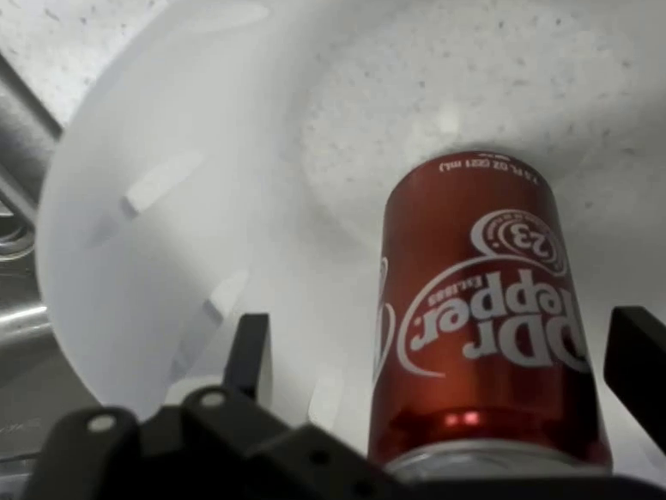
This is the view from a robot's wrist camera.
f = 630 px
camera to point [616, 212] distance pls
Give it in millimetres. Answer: 215 mm
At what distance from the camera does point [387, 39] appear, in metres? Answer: 0.182 m
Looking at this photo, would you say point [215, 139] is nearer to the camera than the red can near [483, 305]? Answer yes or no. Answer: No
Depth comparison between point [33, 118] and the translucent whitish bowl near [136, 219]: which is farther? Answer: Point [33, 118]
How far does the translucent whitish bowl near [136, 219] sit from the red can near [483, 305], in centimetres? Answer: 9.4 cm
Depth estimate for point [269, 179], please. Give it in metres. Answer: 0.214 m
